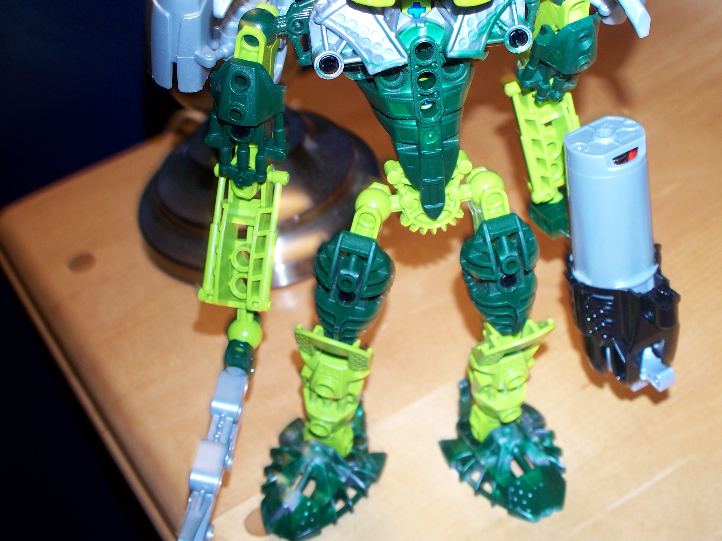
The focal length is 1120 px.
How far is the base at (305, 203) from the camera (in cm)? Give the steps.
Edge pixels: (153, 176), (380, 176)
Actual size ≈ 10.4 cm
Size in pixels = 380 - 153 = 227 px
Distance from the camera = focal length * actual size / size in pixels = 1120 * 10.4 / 227 = 51.3 cm
